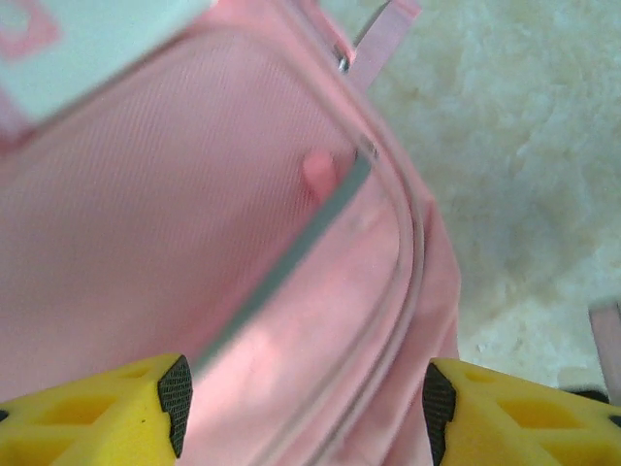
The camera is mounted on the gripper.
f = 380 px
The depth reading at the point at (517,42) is 36 centimeters.
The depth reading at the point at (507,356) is 32 centimeters.
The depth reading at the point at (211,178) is 18 centimeters.
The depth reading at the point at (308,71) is 20 centimeters.
